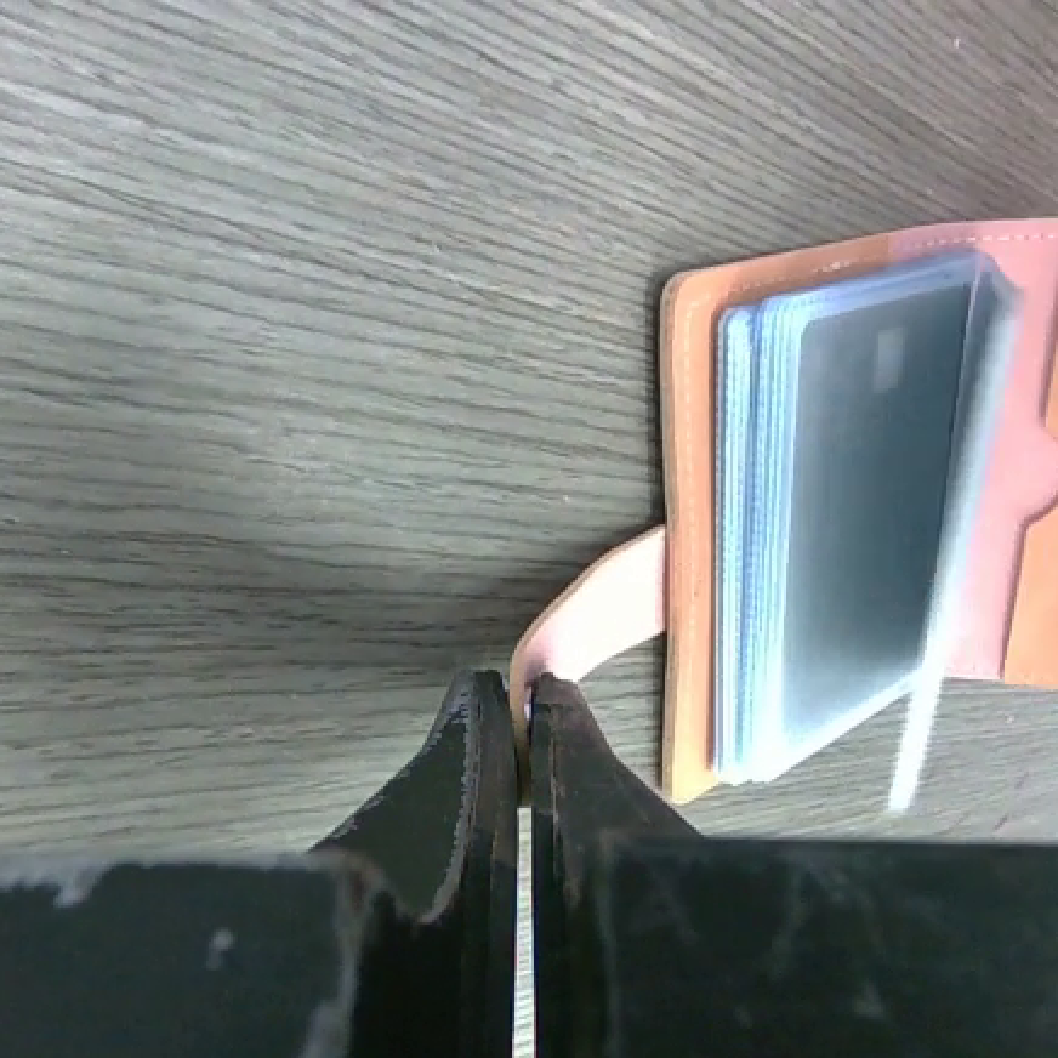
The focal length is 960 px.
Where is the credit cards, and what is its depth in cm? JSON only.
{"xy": [867, 486], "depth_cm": 18.3}
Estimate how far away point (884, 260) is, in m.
0.180
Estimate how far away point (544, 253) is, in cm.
13.8
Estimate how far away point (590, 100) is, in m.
0.135
